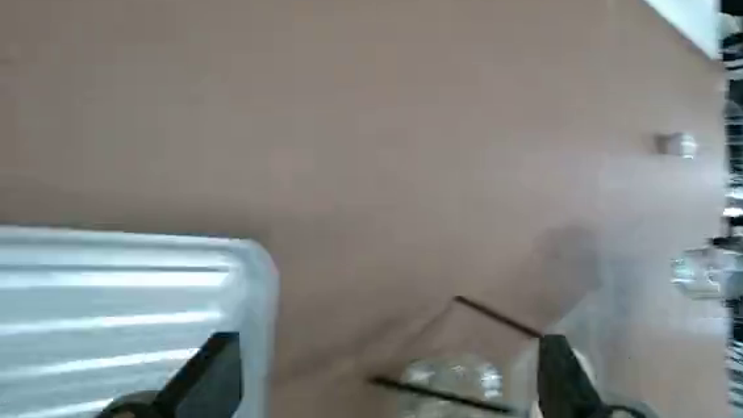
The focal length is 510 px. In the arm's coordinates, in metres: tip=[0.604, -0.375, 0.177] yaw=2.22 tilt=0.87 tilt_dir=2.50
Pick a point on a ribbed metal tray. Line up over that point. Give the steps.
Ribbed metal tray: at (104, 313)
Where the gripper would land: (161, 288)
Gap right in the picture ≈ -0.027 m
Gap up in the picture ≈ -0.009 m
Picture right, in the arm's axes = (cos(yaw), sin(yaw)) = (cos(2.22), sin(2.22)) = (-0.605, 0.797)
Picture up, in the arm's axes = (-sin(yaw), cos(yaw)) = (-0.797, -0.605)
Move = gap right * picture right + gap up * picture up = -0.027 * (-0.605, 0.797) + (-0.009) * (-0.797, -0.605) = (0.024, -0.016) m
Target = tip + move = (0.604, -0.375) + (0.024, -0.016) = (0.628, -0.391) m
Length of the move = sqrt(0.024^2 + (-0.016)^2) = 0.029 m
Lined up to begin with (within 0.02 m)? 0.029 >= 0.02, so no
